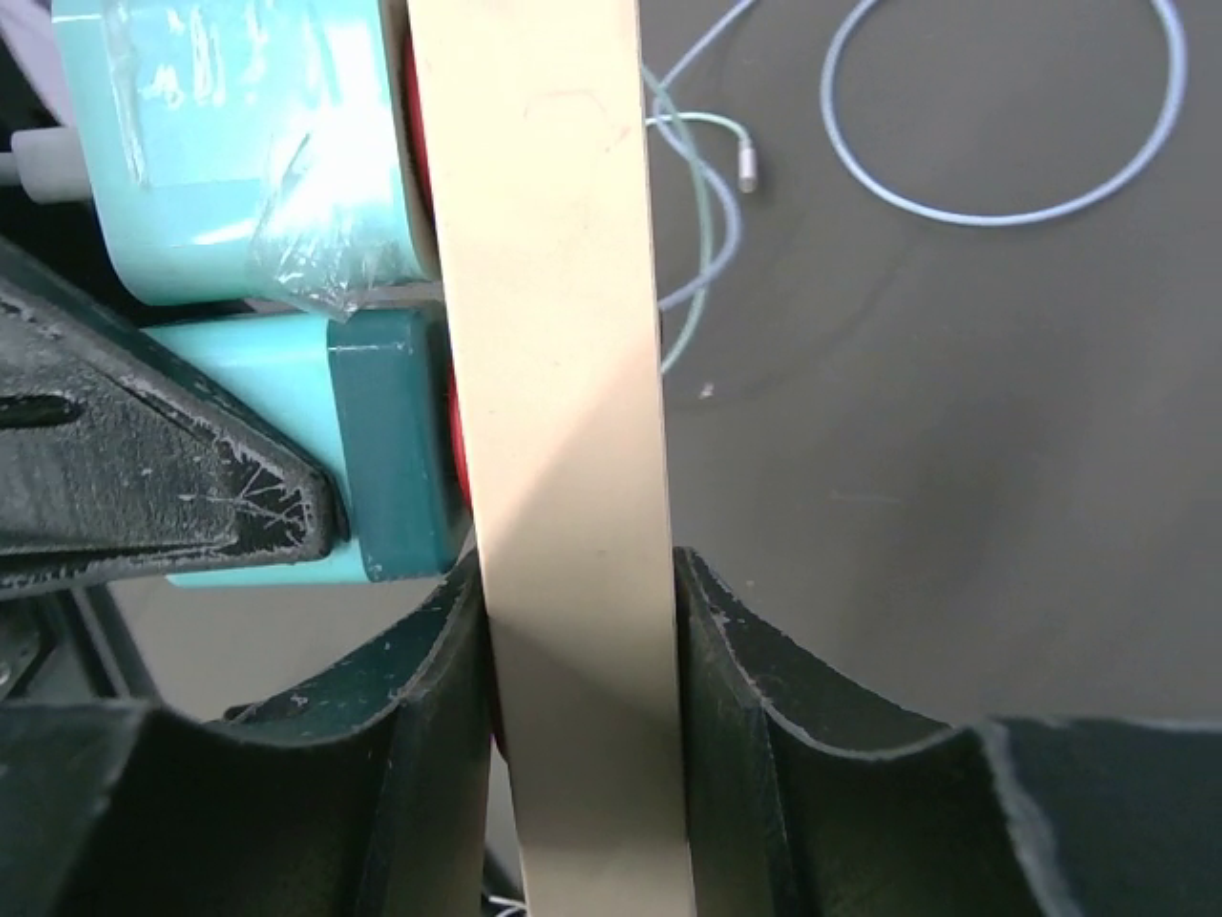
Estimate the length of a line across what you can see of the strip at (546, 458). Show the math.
True span ≈ 2.6 cm
Edges: (469, 463), (663, 451)
Apparent span = √((663 − 469)² + (463 − 451)²) = 194 px
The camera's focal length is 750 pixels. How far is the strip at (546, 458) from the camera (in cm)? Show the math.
Distance from the camera = focal length × true span ÷ apparent span = 750 × 2.6 ÷ 194 = 10.1 cm
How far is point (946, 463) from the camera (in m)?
0.250
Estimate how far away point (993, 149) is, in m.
0.270
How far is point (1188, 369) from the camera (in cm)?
22.6
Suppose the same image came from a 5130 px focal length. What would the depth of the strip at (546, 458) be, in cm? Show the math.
Distance from the camera = focal length × true span ÷ apparent span = 5130 × 2.6 ÷ 194 = 68.8 cm
